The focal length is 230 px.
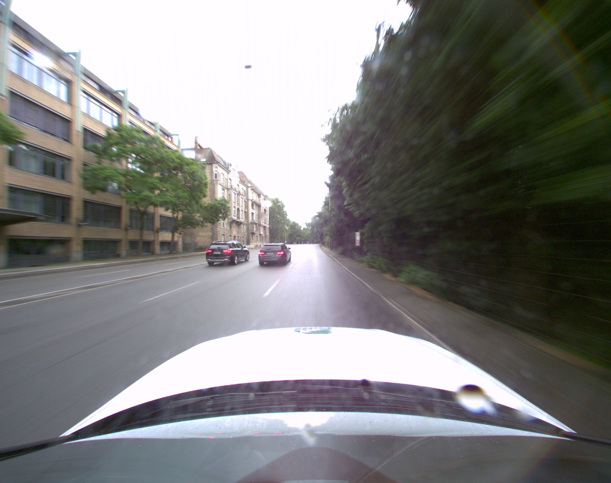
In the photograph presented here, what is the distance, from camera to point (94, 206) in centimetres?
2656

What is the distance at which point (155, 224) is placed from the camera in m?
35.8

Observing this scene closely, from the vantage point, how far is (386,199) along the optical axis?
17.8ft

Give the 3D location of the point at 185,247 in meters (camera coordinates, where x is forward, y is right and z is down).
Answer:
(47.53, -25.93, 1.40)

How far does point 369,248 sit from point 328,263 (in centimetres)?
427

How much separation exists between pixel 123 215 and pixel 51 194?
7.94 meters

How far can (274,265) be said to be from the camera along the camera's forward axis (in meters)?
13.9

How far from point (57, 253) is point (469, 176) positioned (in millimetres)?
34230

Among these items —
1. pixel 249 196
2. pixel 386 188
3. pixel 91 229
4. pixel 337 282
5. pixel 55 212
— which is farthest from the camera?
pixel 249 196

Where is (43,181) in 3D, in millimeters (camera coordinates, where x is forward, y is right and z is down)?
(21318, -24800, -5377)

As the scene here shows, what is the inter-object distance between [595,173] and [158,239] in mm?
43266

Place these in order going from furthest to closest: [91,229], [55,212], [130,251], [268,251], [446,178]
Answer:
[130,251] > [91,229] > [55,212] > [268,251] > [446,178]

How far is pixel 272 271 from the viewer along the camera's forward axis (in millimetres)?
11558

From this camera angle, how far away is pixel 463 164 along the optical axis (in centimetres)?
318

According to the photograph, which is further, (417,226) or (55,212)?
(55,212)

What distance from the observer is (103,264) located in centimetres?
1869

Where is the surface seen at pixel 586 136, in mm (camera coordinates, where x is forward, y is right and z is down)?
(1766, 2139, -789)

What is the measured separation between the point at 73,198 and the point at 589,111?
34793 mm

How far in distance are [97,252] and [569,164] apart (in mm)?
37375

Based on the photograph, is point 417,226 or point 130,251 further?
point 130,251

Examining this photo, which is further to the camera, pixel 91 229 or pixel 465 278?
pixel 91 229

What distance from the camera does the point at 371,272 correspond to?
9587 mm

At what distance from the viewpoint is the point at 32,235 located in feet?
66.8
